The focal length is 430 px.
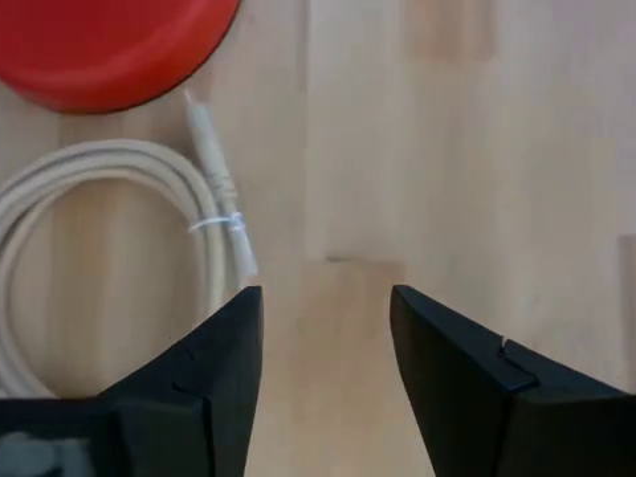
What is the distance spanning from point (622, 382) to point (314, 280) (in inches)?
4.93

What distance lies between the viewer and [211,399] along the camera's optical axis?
6.0 cm

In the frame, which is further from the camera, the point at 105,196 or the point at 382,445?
the point at 105,196

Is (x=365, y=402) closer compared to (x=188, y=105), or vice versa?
(x=365, y=402)

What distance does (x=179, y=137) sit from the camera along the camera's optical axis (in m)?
0.198

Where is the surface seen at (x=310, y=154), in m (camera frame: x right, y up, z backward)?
(-0.004, 0.038, -0.193)

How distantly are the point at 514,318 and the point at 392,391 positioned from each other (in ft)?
0.188

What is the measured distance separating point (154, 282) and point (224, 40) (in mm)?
120

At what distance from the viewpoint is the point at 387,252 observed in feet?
0.605

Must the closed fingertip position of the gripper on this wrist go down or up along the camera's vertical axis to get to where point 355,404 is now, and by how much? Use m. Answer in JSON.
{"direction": "down", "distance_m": 0.049}

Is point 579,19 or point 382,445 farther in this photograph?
point 579,19

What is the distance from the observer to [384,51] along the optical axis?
0.199m

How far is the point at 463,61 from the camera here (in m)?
0.196

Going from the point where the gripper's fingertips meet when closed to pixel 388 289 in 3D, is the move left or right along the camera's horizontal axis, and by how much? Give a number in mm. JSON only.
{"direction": "right", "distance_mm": 24}

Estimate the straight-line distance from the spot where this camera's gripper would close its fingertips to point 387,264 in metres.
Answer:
0.078

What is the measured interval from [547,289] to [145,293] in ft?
0.556

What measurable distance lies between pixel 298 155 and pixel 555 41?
12.5 cm

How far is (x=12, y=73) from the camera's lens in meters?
0.186

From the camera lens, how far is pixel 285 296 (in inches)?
7.23

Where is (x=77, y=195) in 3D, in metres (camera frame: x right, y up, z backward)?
(-0.113, 0.020, -0.196)

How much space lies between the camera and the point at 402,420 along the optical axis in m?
0.173

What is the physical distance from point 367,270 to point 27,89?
6.81 inches

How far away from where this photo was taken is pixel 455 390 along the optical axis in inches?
3.19

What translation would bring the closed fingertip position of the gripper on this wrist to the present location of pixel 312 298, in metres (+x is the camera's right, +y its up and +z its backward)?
(-0.008, -0.008, -0.073)

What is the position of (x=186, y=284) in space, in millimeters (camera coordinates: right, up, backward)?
(-58, -20, -187)
